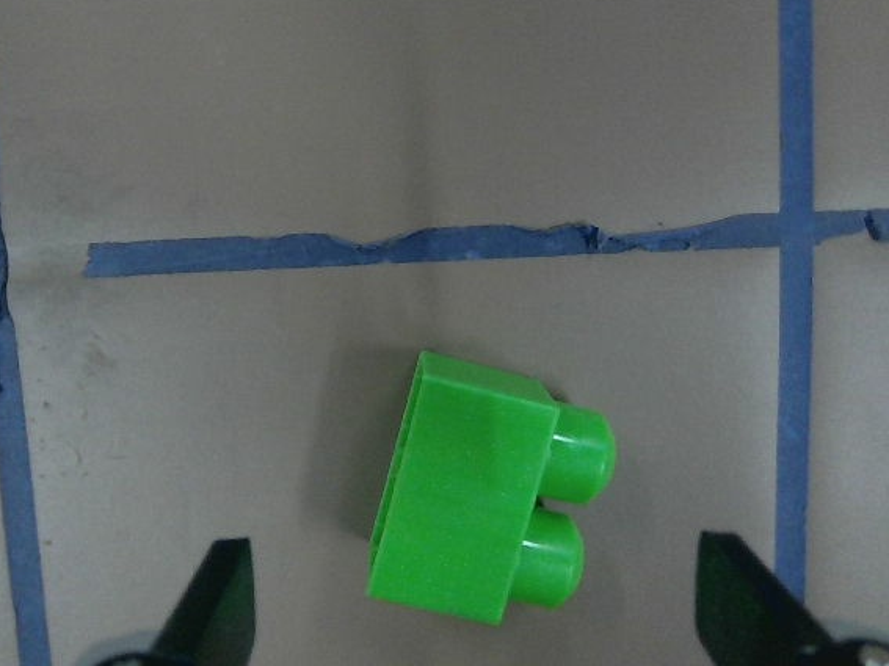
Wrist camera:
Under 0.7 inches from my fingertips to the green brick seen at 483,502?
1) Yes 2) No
2) No
